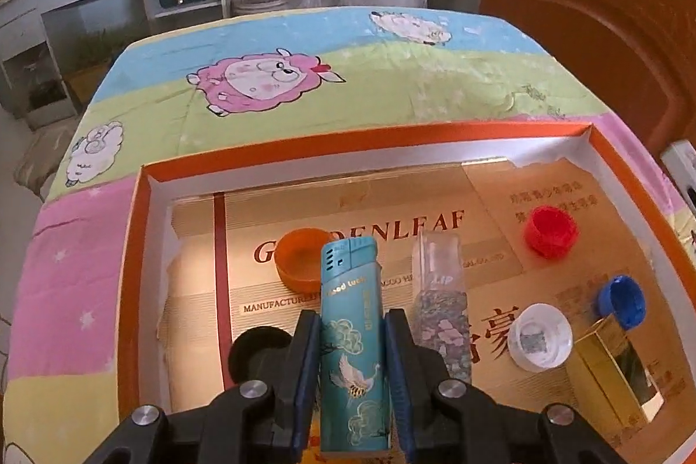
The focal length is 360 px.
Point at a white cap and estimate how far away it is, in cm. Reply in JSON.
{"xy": [539, 337], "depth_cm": 14.0}
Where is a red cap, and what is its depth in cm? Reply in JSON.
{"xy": [549, 231], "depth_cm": 18.0}
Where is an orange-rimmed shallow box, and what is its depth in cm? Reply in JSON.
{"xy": [357, 138], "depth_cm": 18.8}
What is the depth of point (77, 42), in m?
1.16
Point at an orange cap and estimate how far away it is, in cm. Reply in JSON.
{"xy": [299, 258], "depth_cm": 16.4}
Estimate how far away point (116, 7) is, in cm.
117.3
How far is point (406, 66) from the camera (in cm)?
30.2
